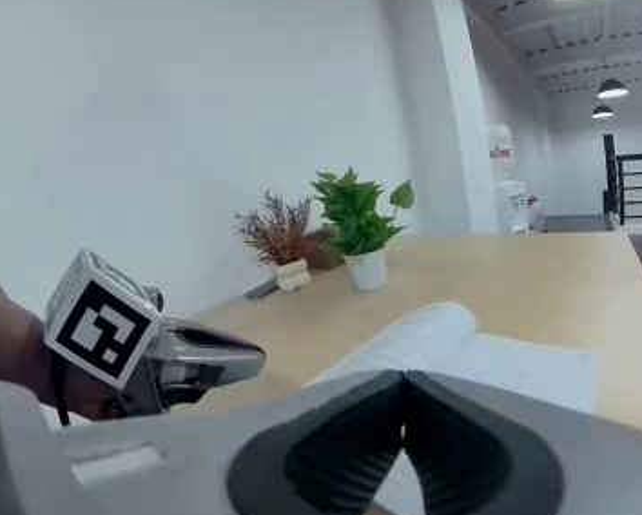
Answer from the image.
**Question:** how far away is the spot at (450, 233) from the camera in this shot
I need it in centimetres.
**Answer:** 149.1 cm

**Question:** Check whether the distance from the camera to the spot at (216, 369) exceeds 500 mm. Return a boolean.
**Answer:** false

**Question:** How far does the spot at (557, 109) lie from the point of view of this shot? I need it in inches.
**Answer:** 143.2 in

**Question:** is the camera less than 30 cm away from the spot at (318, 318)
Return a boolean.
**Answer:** false

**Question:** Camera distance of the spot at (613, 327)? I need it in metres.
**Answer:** 0.234 m

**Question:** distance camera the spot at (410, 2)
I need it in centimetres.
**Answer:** 118.2 cm

